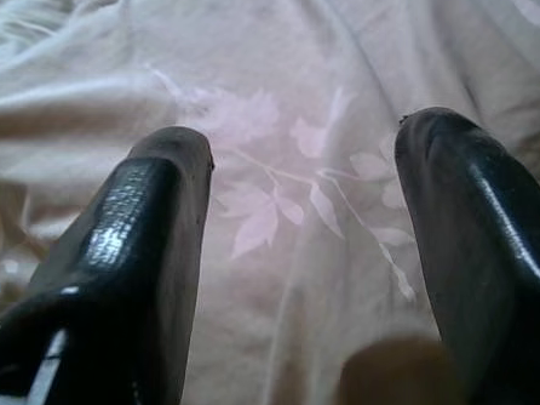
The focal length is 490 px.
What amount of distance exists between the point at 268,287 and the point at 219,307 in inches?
0.89

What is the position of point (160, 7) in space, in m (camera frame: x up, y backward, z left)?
(0.140, -0.350, 0.079)

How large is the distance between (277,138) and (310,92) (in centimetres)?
3.7

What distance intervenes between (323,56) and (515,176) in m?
0.24

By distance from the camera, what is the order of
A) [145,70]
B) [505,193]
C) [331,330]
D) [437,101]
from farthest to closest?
[145,70] > [437,101] > [331,330] > [505,193]

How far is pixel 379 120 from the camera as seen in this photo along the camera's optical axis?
0.805 feet

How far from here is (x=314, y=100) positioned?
0.27 metres

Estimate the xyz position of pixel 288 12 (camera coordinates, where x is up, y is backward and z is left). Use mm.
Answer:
(127, -322, -12)

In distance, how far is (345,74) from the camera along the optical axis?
0.27 metres

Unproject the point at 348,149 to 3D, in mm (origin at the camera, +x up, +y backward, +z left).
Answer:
(26, -237, -38)

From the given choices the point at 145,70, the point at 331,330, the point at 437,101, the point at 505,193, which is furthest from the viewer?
the point at 145,70

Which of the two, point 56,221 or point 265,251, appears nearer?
point 265,251

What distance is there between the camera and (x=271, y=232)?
219 millimetres

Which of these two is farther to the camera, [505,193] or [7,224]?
[7,224]

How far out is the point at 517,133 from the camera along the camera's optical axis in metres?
0.24

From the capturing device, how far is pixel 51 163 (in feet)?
0.92

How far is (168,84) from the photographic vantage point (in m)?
0.30

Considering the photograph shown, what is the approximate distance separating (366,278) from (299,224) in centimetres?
4.0

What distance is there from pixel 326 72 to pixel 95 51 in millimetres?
158

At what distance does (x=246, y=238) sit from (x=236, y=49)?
14.4cm

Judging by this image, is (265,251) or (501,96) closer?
(265,251)

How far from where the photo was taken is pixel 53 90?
30.2cm

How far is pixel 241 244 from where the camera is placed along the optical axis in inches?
8.69
